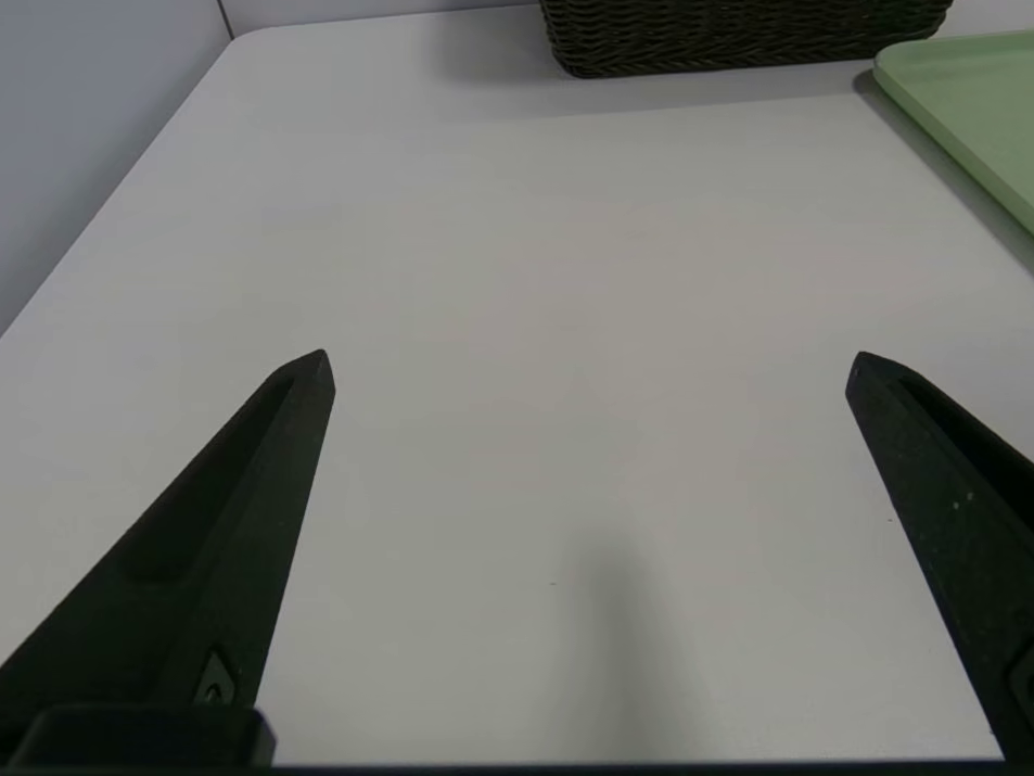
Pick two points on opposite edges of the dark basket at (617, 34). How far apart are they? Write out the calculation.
True size ≈ 22.9 cm
Edge pixels: (549, 36), (927, 36)
Size in the image = 927 - 549 = 378 px
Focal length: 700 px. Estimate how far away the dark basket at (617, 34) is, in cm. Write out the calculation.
Distance from the camera = focal length * true size / size in the image = 700 * 22.9 / 378 = 42.4 cm
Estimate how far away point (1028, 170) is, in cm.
32.4
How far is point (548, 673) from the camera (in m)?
0.179
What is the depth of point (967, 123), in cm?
36.0
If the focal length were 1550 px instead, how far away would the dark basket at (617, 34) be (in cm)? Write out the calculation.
Distance from the camera = focal length * true size / size in the image = 1550 * 22.9 / 378 = 93.9 cm
